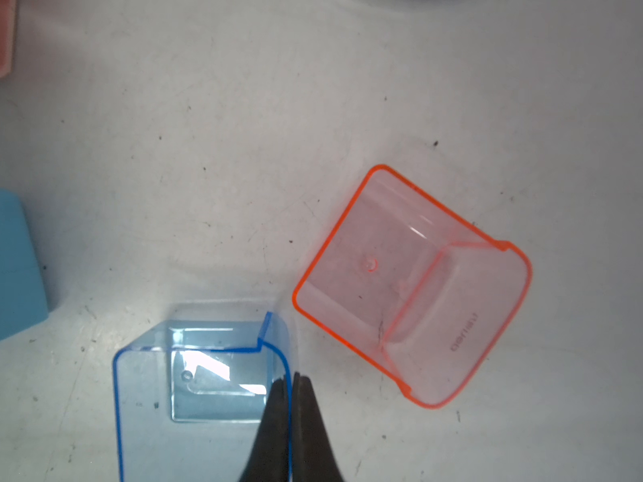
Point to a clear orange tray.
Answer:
(411,288)

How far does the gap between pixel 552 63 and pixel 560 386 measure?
0.434 ft

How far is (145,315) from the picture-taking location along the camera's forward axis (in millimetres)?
103

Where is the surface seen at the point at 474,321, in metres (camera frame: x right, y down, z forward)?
(0.066, 0.033, 0.128)

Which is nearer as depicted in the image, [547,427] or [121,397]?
[121,397]

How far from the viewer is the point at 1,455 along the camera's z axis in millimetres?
98

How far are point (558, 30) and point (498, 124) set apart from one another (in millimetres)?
42

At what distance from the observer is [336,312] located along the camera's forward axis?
0.117 metres

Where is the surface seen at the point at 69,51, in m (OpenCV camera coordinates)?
(-0.093, -0.065, 0.089)

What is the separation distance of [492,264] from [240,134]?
0.118 m

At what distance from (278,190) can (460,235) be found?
79mm

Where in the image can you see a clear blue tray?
[199,401]

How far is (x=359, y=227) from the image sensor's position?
11.5cm

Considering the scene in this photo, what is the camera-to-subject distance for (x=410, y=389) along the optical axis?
12.3 centimetres

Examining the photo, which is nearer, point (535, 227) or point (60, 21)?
point (60, 21)

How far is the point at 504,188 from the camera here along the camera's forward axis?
0.409ft

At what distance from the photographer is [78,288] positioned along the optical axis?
9.7cm

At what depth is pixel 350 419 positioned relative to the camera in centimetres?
12.3
